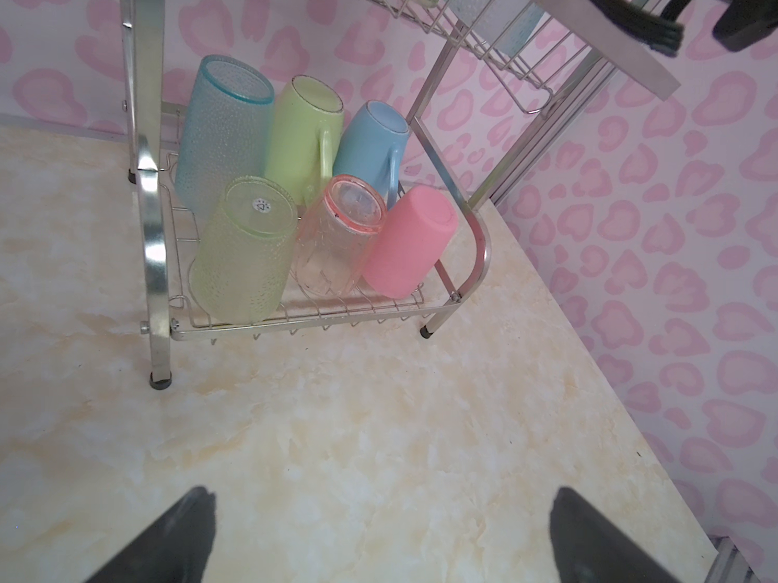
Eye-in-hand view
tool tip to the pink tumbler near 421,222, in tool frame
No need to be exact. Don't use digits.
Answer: right by four centimetres / up by one centimetre / forward by twenty-seven centimetres
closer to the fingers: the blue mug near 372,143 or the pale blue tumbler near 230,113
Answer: the pale blue tumbler
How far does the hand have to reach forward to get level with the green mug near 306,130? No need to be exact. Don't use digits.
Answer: thirty-three centimetres
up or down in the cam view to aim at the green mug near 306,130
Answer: up
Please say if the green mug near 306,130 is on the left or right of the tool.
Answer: left
